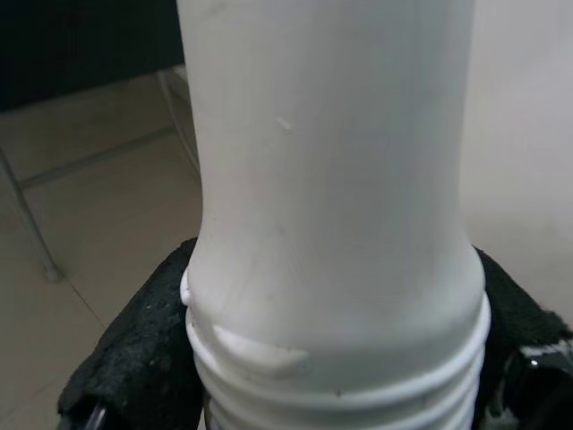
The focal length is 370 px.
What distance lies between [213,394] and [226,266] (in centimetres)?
2.2

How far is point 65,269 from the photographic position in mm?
812

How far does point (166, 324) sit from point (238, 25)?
0.164 feet

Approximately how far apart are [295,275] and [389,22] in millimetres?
41

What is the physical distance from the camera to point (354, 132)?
0.199 ft

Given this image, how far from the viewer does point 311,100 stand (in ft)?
0.196

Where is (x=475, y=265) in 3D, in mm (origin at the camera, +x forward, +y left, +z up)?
(65, -32, -9)

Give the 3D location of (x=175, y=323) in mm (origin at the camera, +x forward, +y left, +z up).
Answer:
(61, 20, -18)

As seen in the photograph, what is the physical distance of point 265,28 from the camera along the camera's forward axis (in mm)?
57

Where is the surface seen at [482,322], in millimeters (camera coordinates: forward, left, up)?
(61, -32, -18)

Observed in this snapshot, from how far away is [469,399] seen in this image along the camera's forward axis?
0.201 ft

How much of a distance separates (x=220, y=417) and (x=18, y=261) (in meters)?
0.939

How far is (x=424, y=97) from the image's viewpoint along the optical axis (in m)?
0.060

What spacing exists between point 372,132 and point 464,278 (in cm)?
2.9

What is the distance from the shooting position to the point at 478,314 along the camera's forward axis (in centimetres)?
6.1

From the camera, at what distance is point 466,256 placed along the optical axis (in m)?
0.064

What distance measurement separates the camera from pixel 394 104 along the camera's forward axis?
61 mm
